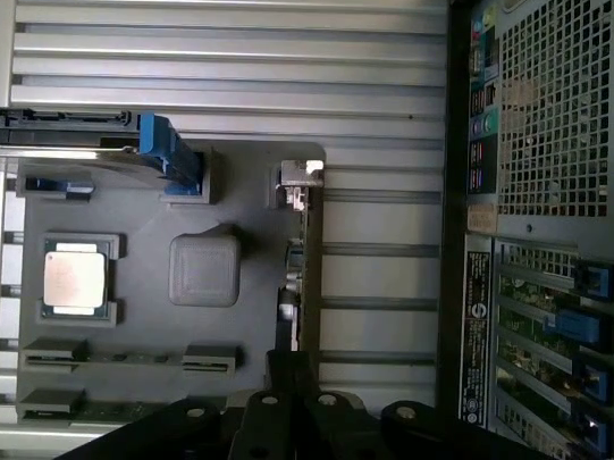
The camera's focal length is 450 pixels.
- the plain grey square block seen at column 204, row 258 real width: 0.03m.
